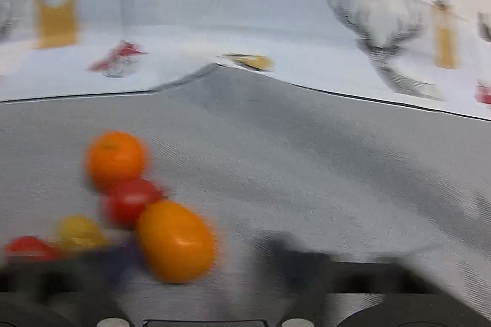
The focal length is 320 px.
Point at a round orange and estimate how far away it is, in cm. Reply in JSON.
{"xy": [116, 160], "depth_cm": 17.3}
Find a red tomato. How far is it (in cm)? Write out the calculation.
Position in the image: (130, 202)
Edges: (110, 221), (149, 180)
Apparent size = sqrt((149 - 110)^2 + (221 - 180)^2) = 57 px
Physical size ≈ 3.0 cm
Depth = focal length * physical size / apparent size = 320 * 3.0 / 57 = 16.8 cm
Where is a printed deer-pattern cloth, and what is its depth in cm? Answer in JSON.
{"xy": [209, 19], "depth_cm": 37.2}
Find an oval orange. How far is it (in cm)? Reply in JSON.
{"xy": [177, 242], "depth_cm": 13.4}
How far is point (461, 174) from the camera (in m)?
0.198
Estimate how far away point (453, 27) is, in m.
0.387
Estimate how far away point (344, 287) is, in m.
0.072
